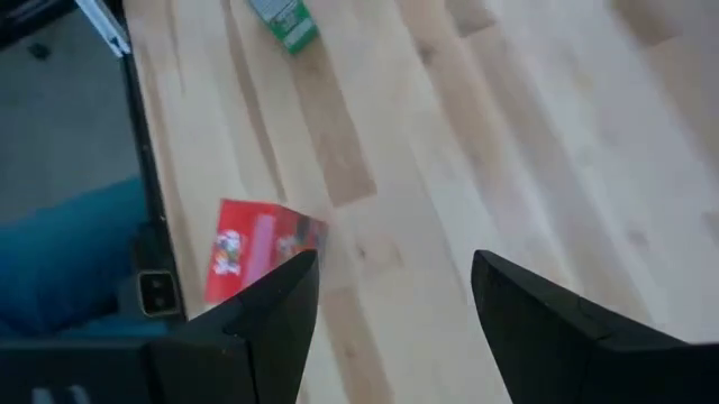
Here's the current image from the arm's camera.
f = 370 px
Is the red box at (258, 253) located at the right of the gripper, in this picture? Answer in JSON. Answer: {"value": false}
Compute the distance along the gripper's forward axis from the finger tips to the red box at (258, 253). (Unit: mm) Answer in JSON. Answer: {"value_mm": 120}
